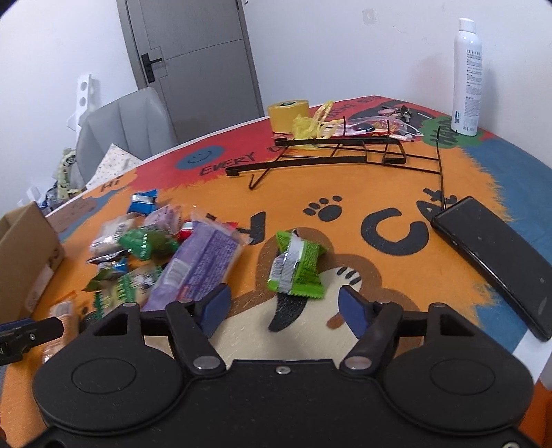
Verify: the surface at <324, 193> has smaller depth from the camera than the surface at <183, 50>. yes
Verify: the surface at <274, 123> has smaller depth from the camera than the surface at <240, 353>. no
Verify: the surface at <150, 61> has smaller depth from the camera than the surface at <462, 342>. no
